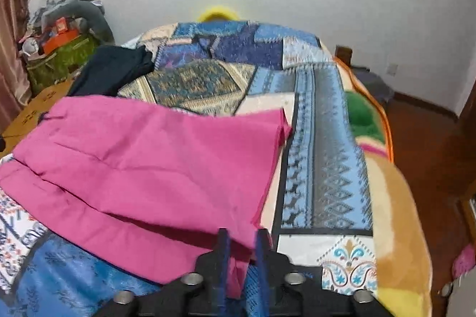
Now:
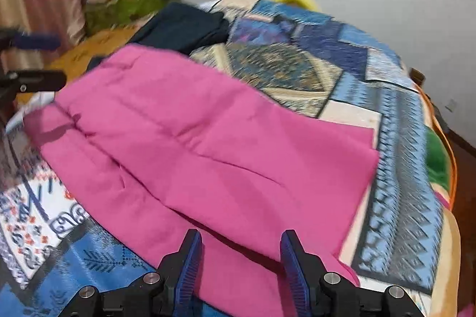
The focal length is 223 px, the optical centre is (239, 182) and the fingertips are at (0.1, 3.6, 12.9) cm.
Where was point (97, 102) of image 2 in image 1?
[42, 150]
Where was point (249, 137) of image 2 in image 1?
[164, 146]
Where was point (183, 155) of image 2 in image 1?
[110, 172]
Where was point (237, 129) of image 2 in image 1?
[152, 142]
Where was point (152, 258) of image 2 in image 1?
[94, 249]
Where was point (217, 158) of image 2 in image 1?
[138, 168]
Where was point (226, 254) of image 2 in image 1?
[149, 236]
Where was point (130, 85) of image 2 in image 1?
[66, 130]
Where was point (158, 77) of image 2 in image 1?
[86, 119]
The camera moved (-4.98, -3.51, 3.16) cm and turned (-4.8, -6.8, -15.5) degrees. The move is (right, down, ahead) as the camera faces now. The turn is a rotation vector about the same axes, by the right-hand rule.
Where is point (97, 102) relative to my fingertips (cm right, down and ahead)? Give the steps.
Same point in image 1: (42, 150)
Lens distortion: too large to triangulate
Depth by eye ≈ 16.2 cm
Right of the camera ≈ -12.9 cm
Down from the camera ≈ -7.3 cm
Offset = (right, down, depth) - fingertips = (-12.9, -7.3, 16.2) - (0.1, 3.6, 12.9) = (-13.0, -10.9, 3.3) cm
If I closed now, would that point be between the fingertips? no
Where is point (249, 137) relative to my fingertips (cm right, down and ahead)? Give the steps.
Same point in image 1: (164, 146)
Lens distortion: too large to triangulate
Depth by eye ≈ 18.0 cm
Right of the camera = (x - centre x) × depth / focal length = (249 - 239) × 18.0 / 223 = 0.8 cm
Down from the camera = (y - centre y) × depth / focal length = (137 - 182) × 18.0 / 223 = -3.6 cm
Offset = (right, down, depth) - fingertips = (0.8, -3.6, 18.0) - (0.1, 3.6, 12.9) = (0.7, -7.2, 5.1) cm
If I closed now, would that point be between the fingertips? no
